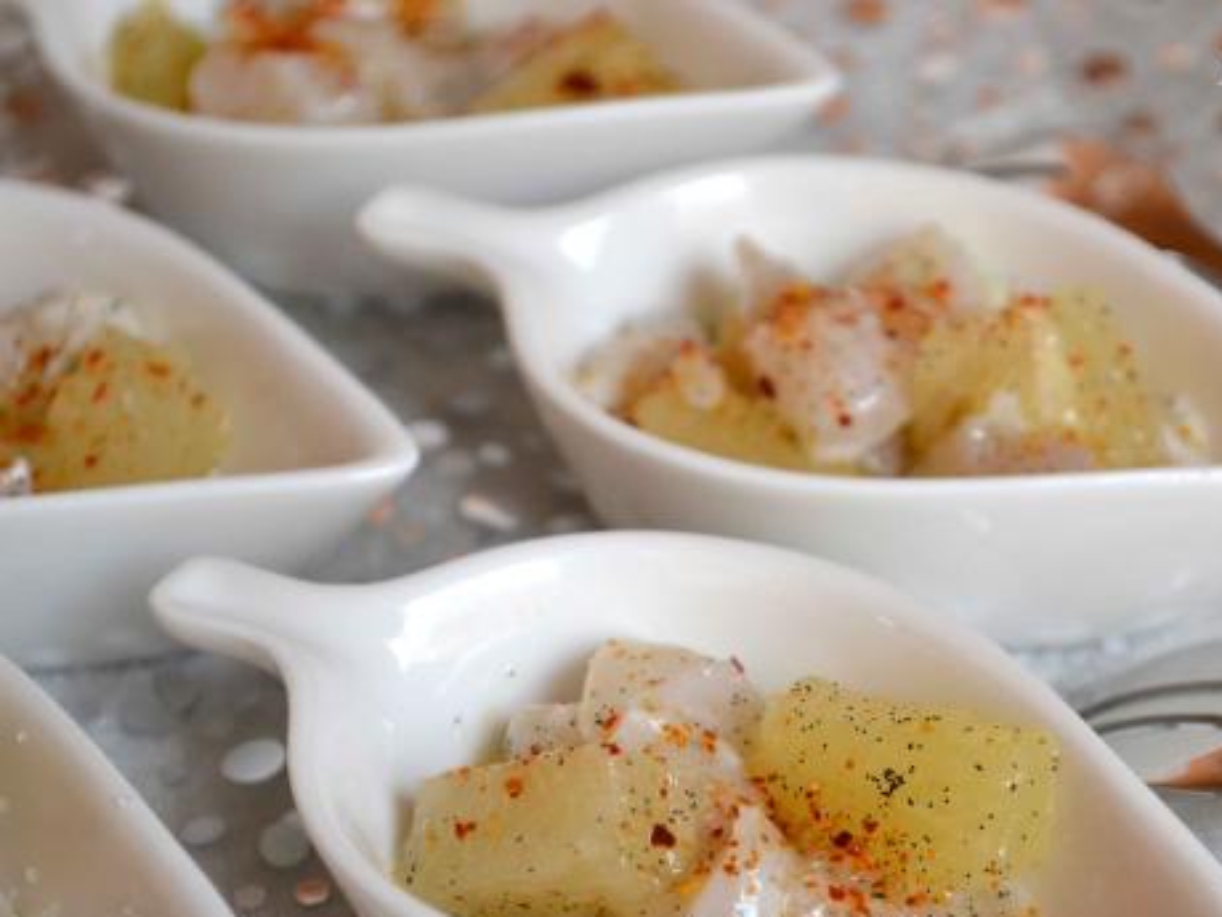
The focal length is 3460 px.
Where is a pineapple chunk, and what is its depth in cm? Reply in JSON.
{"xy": [559, 846], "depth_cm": 32.4}
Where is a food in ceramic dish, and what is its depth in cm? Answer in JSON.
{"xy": [750, 833], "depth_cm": 32.6}
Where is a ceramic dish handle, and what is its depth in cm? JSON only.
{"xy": [248, 612], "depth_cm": 33.9}
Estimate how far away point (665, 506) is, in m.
0.380
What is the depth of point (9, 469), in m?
0.369
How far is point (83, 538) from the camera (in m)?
0.358
